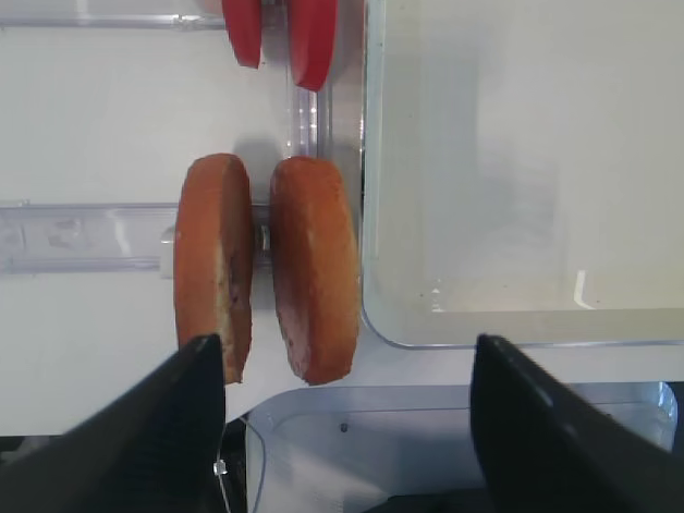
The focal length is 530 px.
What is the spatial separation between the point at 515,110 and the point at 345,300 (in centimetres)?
14.7

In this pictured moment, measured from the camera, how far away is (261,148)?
0.863 feet

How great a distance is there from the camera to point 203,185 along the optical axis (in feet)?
0.612

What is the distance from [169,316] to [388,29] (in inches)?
7.21

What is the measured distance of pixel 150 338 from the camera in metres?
0.289

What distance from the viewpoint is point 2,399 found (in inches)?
11.60

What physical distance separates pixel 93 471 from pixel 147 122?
219mm

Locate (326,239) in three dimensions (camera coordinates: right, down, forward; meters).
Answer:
(-0.005, -0.006, 0.183)

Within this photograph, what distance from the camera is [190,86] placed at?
0.254m

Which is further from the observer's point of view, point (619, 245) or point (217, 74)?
point (619, 245)

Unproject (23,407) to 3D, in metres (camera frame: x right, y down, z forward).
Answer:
(-0.173, 0.082, 0.297)

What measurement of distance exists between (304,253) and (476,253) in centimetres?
13.1

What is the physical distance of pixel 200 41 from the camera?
24.9cm

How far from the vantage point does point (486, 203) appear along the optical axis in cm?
27.9

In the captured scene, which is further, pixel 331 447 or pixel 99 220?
pixel 331 447

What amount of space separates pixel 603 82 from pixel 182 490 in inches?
10.37

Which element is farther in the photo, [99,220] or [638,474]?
[99,220]

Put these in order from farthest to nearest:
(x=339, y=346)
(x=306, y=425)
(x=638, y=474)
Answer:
(x=306, y=425) > (x=339, y=346) > (x=638, y=474)

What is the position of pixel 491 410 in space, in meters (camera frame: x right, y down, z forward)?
(0.029, 0.030, 0.106)

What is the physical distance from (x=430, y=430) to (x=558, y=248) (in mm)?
315

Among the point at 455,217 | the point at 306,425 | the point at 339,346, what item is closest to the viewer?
the point at 339,346

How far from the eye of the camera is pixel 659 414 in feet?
1.708

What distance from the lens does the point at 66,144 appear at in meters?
0.259
